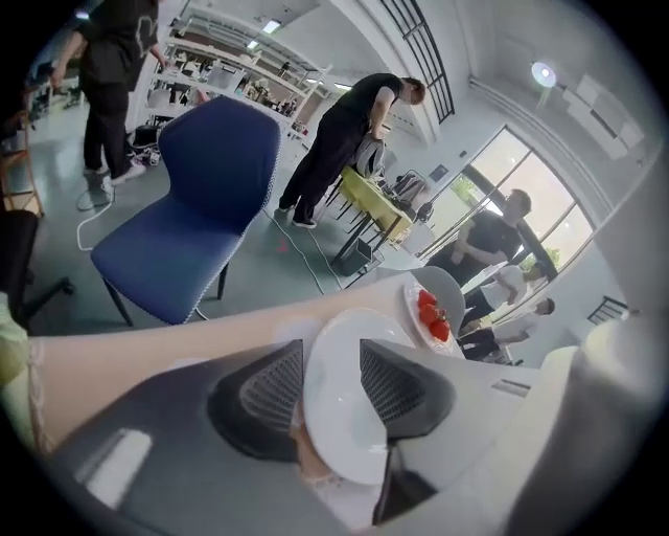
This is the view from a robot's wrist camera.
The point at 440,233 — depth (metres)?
3.33 metres
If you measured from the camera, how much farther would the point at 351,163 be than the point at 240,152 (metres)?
0.84 metres
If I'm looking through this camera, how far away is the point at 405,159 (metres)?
3.37 metres
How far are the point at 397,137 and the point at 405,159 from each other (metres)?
0.70 metres
